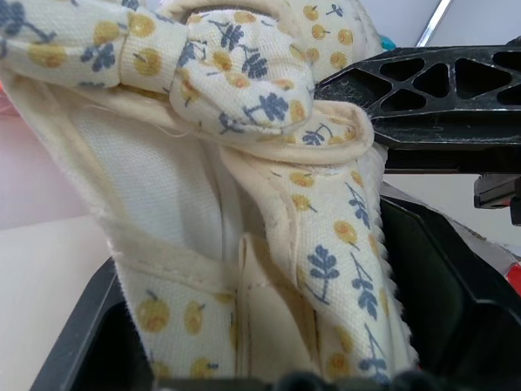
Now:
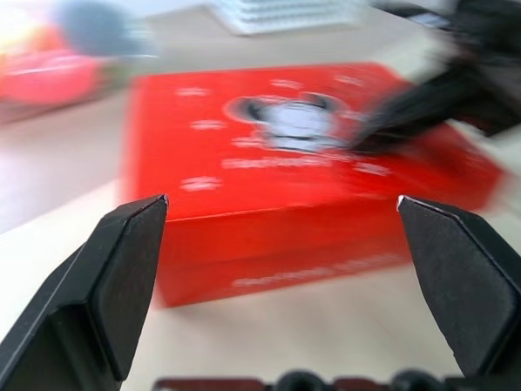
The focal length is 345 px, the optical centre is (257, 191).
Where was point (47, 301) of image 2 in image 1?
on the gripper
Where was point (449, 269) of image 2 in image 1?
on the gripper
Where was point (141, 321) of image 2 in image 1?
on the gripper
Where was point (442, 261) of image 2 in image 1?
on the gripper
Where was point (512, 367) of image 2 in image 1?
on the gripper
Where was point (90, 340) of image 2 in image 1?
on the gripper
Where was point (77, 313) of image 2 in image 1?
on the gripper
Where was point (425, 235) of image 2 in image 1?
on the gripper
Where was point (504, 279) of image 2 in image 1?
on the gripper
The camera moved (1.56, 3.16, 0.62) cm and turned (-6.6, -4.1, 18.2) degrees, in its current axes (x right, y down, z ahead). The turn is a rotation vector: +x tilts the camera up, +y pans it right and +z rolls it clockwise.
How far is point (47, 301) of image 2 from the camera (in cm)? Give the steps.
Same point in image 1: it moves with the camera, so can't triangulate
Depth by eye: about 5.9 cm
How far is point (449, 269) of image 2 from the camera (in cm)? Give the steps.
Same point in image 1: it moves with the camera, so can't triangulate
Depth by eye: about 7.9 cm
